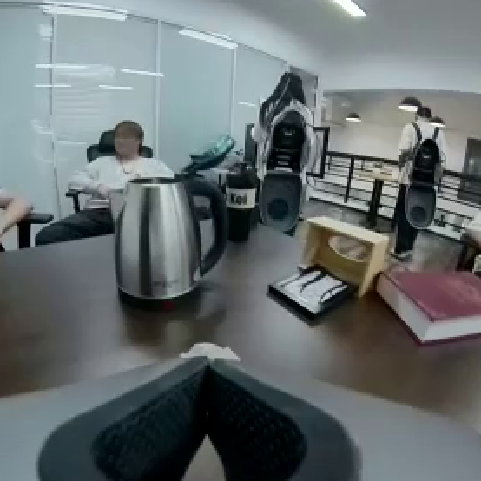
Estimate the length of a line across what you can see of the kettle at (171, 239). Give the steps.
True size ≈ 19.4 cm
Edge pixels: (171, 177), (171, 299)
Apparent size = 299 − 177 = 122 px
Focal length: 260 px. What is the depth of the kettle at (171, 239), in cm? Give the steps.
Depth = focal length × true size / apparent size = 260 × 19.4 / 122 = 41.3 cm
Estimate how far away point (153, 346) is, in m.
0.345
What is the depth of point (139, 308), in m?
0.426
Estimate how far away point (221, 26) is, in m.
2.849
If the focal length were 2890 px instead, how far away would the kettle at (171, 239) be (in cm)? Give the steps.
Depth = focal length × true size / apparent size = 2890 × 19.4 / 122 = 459.6 cm
